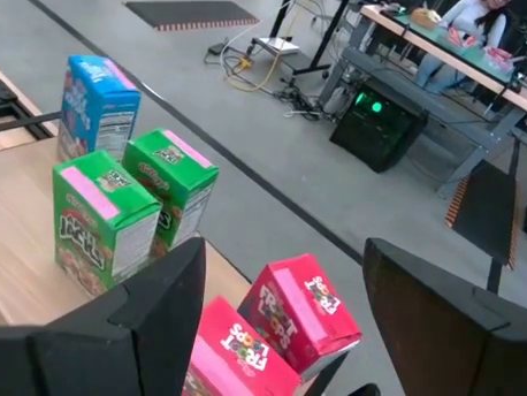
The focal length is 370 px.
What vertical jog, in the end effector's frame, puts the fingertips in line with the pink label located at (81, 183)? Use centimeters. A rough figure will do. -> 3 centimeters down.
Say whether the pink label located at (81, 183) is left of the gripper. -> Yes.
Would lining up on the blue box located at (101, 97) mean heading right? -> No.
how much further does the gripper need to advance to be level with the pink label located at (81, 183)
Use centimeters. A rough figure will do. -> 15 centimeters.
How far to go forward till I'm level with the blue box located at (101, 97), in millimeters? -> 257 millimeters.
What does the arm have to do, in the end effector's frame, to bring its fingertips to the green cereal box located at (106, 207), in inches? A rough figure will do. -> 4 inches to the left / 2 inches down / 6 inches forward.
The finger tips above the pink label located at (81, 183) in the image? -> No.
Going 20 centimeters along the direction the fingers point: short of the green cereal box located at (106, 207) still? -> No.
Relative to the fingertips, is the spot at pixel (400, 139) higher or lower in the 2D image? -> Higher.
